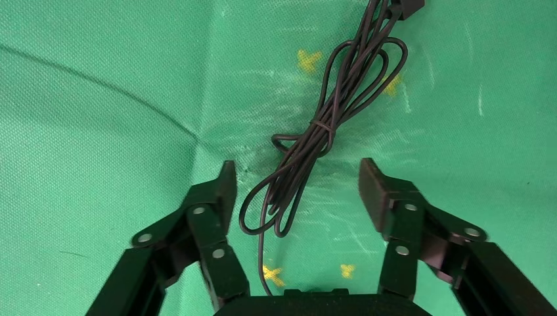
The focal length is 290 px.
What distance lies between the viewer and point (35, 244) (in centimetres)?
16.5

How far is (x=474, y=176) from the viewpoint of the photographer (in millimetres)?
209

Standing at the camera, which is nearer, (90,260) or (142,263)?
(142,263)

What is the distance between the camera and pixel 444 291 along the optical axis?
9.27 inches

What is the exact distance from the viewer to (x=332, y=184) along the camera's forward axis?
19.0 centimetres

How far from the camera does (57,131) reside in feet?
0.494

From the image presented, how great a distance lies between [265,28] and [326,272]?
168mm

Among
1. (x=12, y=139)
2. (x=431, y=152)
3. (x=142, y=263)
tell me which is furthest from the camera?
(x=431, y=152)

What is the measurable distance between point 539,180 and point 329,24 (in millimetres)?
207

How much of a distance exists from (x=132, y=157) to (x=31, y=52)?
0.068 meters

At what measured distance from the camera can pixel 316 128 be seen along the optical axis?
0.515 feet

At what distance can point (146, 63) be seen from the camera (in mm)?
149

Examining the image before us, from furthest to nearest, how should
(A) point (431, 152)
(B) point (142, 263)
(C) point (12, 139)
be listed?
(A) point (431, 152), (C) point (12, 139), (B) point (142, 263)

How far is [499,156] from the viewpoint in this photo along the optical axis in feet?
0.683

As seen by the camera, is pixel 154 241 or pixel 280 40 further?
pixel 280 40

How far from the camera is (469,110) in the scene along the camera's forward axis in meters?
0.193

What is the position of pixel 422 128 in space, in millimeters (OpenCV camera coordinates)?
(95, -22, 190)

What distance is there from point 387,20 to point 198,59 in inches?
4.22

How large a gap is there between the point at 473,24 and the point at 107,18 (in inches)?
8.25

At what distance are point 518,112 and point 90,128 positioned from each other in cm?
27.5

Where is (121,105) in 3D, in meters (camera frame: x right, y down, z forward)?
(-0.085, -0.030, 0.153)

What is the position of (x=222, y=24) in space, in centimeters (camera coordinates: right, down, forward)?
(-3.0, -7.2, 15.0)

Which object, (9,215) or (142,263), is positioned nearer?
(142,263)
